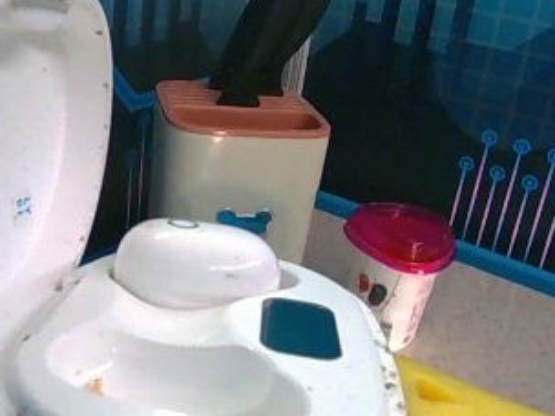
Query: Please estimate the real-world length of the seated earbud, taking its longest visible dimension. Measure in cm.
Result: 2.0
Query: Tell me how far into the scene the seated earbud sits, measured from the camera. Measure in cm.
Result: 8.5
